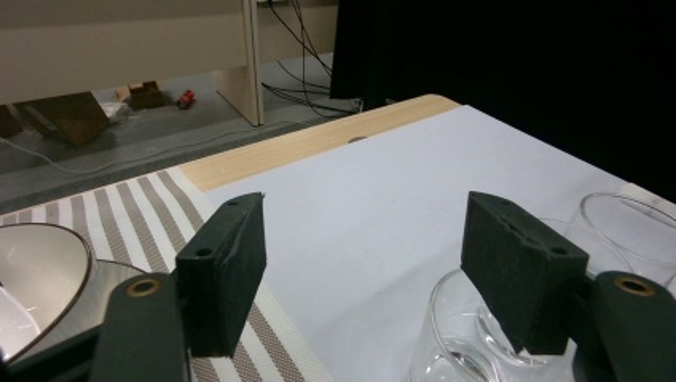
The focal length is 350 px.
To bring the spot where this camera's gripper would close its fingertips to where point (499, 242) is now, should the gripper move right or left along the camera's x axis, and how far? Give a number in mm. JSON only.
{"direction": "right", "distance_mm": 30}

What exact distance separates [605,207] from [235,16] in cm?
157.4

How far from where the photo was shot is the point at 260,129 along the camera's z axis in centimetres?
183.1

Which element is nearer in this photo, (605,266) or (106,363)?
(106,363)

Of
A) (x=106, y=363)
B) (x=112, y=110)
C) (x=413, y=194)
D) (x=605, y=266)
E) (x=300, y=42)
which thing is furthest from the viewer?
(x=112, y=110)

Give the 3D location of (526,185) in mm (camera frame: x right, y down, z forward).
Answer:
(230, -8, 416)

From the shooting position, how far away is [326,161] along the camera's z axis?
425 millimetres

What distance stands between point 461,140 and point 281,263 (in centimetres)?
32.5

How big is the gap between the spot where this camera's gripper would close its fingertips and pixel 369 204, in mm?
257

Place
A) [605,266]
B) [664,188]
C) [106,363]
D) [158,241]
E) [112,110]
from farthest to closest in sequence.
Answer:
[112,110], [664,188], [158,241], [605,266], [106,363]

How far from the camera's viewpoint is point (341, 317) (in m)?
0.26

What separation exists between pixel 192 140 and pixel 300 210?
5.053ft

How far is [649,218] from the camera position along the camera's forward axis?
259 mm

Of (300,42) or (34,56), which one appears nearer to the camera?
(34,56)

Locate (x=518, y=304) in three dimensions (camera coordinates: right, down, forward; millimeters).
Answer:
(40, 25, 76)

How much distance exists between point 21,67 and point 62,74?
0.11 meters

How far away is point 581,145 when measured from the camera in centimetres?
105.7

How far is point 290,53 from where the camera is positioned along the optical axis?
1703mm

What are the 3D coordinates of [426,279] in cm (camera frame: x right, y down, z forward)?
(7.7, 7.6, 29.7)

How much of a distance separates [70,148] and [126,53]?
1.961 ft

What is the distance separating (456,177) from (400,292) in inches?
7.52

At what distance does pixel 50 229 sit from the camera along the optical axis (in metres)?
0.22

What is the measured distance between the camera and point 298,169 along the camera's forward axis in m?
0.41

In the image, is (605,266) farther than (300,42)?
No

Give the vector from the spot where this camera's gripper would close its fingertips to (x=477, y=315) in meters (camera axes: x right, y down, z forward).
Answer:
(0.091, 0.082, 0.134)

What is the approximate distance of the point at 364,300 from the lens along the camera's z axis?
0.28m

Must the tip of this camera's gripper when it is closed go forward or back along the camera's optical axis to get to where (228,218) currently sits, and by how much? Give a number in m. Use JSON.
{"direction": "back", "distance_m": 0.030}
